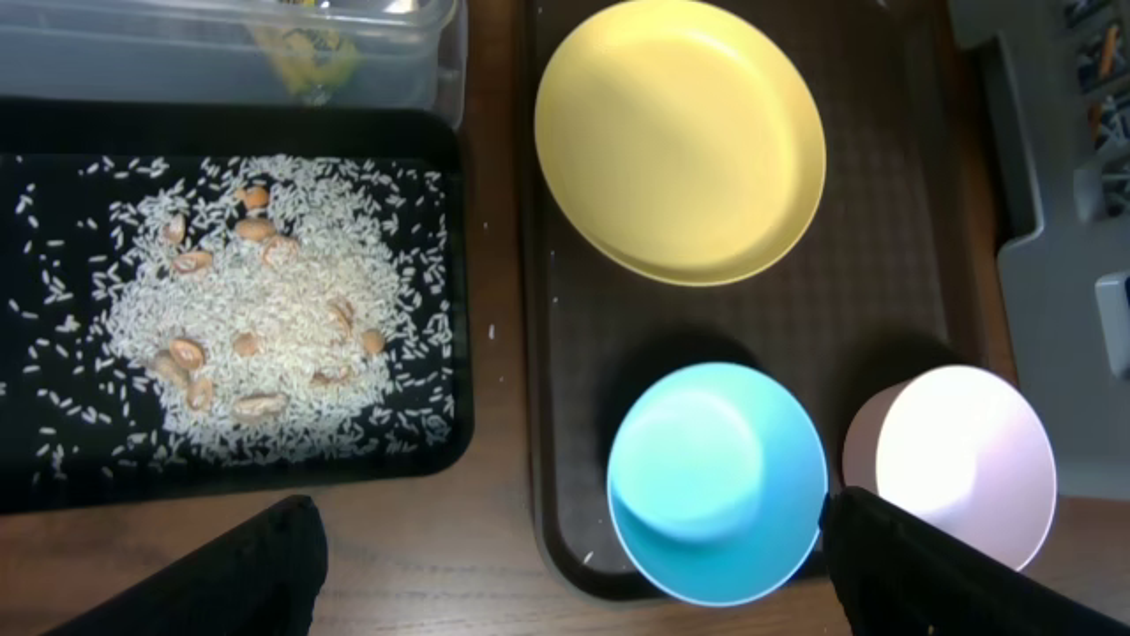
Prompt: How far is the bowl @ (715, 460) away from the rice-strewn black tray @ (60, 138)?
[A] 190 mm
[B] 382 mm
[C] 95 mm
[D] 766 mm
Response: B

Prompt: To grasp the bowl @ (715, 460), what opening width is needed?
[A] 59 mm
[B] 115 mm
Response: B

